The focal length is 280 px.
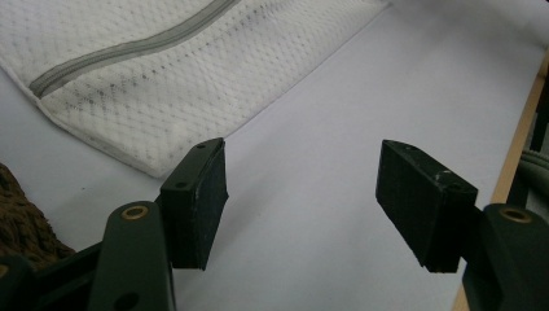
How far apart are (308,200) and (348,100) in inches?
3.32

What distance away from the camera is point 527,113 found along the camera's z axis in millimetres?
255

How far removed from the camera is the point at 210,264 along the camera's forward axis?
5.10 inches

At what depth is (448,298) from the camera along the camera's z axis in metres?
0.16

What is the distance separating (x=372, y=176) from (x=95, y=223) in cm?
15.2

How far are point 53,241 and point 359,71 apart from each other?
0.690ft

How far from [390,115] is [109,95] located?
0.601ft

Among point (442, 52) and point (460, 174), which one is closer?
point (460, 174)

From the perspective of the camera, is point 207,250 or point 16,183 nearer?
point 207,250

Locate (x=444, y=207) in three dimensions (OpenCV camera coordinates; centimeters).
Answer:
(4.4, 1.4, 7.1)

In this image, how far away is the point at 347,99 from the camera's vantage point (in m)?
0.20

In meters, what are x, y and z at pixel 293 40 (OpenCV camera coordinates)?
(0.015, -0.085, 0.210)

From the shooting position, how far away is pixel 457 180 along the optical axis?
0.07 m

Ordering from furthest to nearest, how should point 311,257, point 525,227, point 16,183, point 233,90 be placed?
point 233,90 > point 311,257 > point 16,183 > point 525,227

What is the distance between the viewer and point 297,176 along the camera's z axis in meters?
0.16

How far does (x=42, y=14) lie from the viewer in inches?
6.42

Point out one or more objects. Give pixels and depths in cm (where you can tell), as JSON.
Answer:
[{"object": "basket", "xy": [23, 224], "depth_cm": 9.3}, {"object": "mesh bag", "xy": [162, 83]}]

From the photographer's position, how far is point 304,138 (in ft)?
0.58
